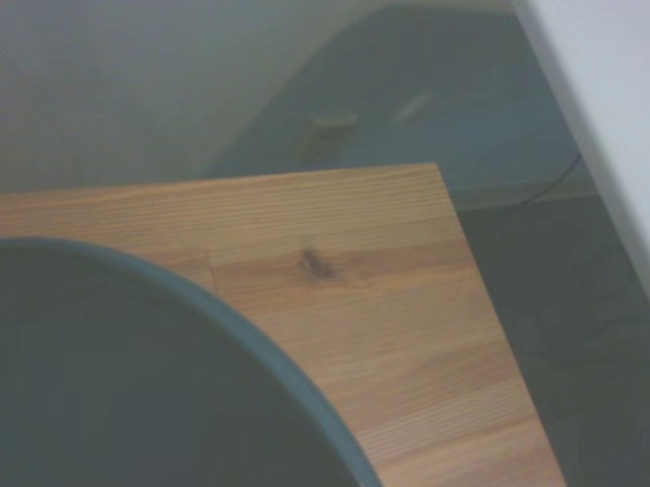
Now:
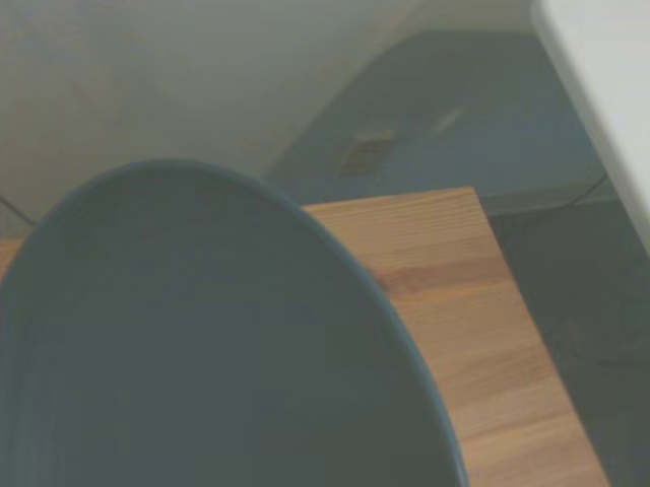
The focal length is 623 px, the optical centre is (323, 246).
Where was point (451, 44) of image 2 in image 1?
[419, 21]
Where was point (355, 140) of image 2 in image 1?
[315, 123]
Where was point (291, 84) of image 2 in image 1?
[245, 55]
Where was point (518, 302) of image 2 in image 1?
[481, 294]
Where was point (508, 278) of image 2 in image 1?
[470, 267]
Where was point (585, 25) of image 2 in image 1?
out of view
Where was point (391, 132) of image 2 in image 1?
[353, 117]
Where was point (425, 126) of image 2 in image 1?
[389, 112]
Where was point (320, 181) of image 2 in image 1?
[277, 166]
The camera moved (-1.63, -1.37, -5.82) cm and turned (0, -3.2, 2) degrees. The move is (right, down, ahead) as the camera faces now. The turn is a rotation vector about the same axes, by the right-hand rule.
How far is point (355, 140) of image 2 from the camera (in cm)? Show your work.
Match in image 1: (315, 123)
Lens distortion: small
With the camera's turn undone = (315, 123) rotated by (0, 3.2, -2) degrees = (346, 123)
Disparity in y = 123 − 140 = -17 px
Pixels from centre = 123 − 246 = -123 px
Depth = (focal length × move down − pixels from centre × move ahead) / disparity = (623 × (-1.37) − (-123) × (-5.82)) / (-17) = (-853.51 − 715.86) / (-17) = -1569.37 / (-17) = 92.3 cm
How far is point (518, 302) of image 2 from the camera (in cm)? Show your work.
Match in image 1: (481, 294)
Lens distortion: small
With the camera's turn undone = (481, 294) rotated by (0, 3.2, -2) degrees = (520, 289)
Disparity in y = 289 − 302 = -13 px
Pixels from centre = 289 − 246 = 43 px
Depth = (focal length × move down − pixels from centre × move ahead) / disparity = (623 × (-1.37) − 43 × (-5.82)) / (-13) = (-853.51 − (-250.26)) / (-13) = -603.25 / (-13) = 46.4 cm
